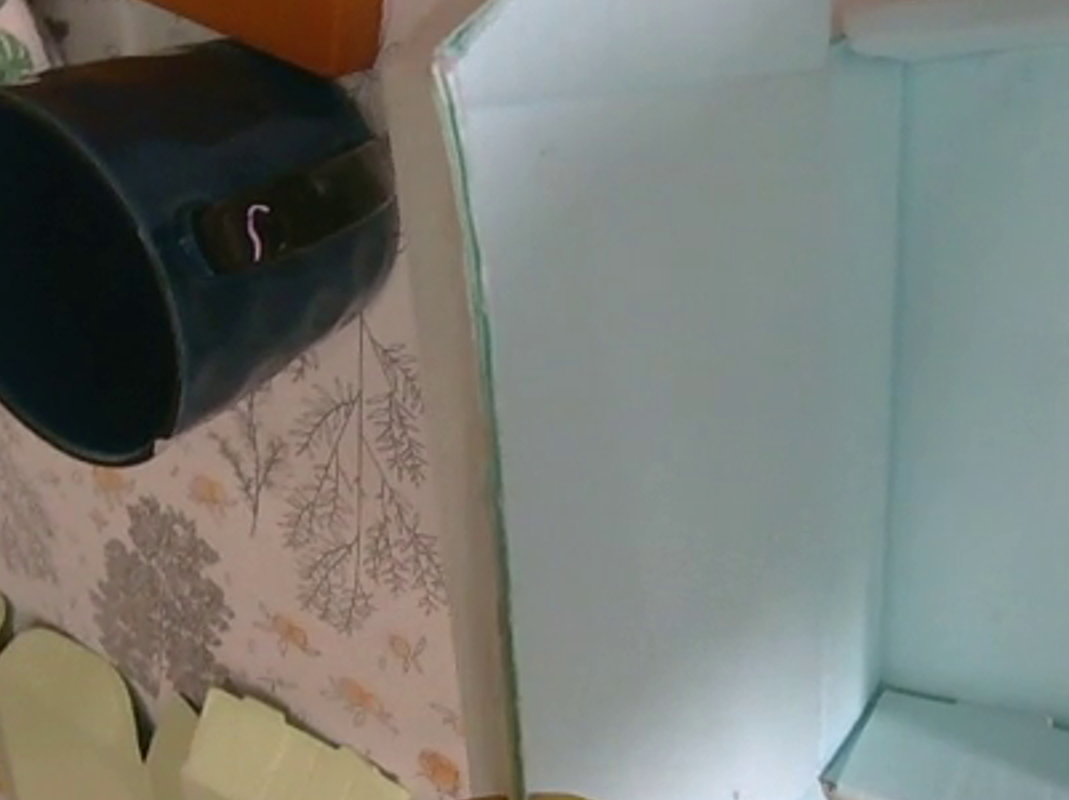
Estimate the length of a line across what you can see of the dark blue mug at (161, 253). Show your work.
Actual size ≈ 8.3 cm
Endpoints: (122, 59), (195, 422)
Apparent size = √((195 - 122)² + (422 - 59)²) = 370 px
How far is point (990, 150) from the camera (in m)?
0.196
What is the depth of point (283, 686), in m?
0.423
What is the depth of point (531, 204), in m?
0.089
